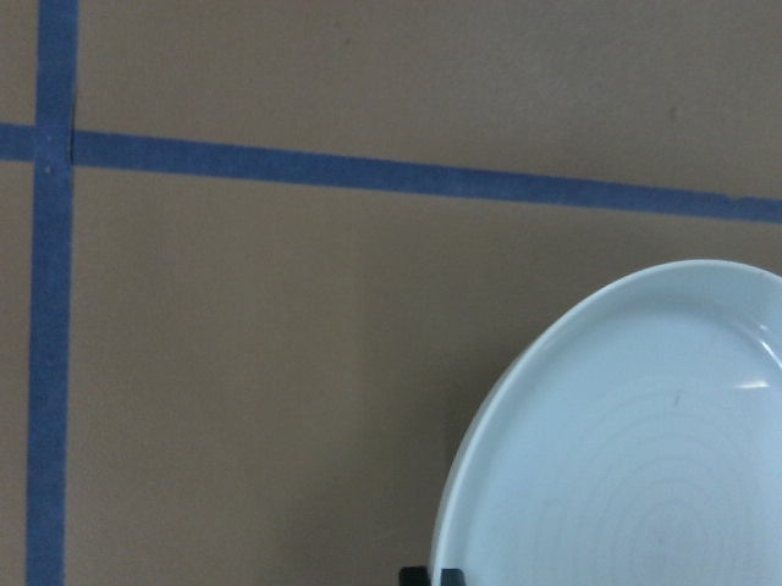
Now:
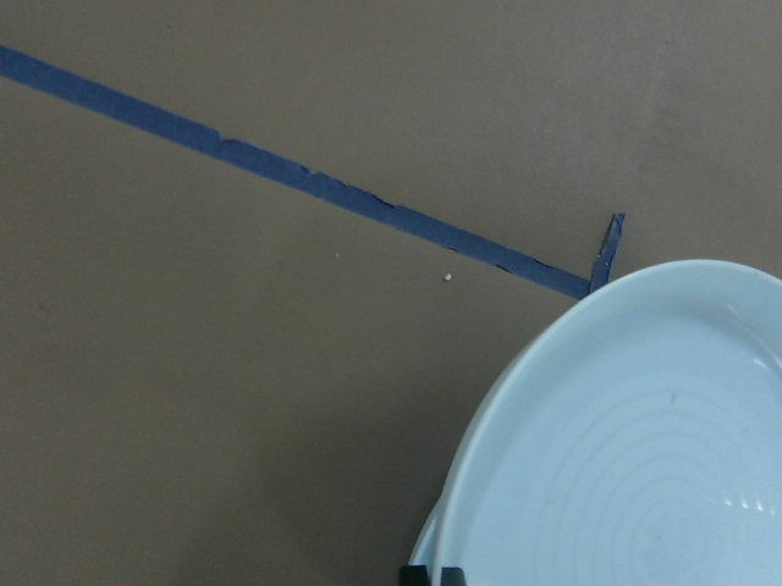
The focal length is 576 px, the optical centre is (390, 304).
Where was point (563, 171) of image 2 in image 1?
out of view
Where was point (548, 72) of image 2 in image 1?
out of view
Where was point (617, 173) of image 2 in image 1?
out of view
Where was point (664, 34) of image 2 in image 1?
out of view
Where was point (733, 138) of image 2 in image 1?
out of view
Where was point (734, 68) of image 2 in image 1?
out of view
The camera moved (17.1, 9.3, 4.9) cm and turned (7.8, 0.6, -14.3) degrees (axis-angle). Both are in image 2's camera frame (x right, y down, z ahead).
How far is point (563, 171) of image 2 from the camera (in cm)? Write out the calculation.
In image 1: out of view, so can't triangulate
Depth ≈ 25.7 cm
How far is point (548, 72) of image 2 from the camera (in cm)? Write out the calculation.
In image 1: out of view, so can't triangulate
Depth ≈ 25.6 cm
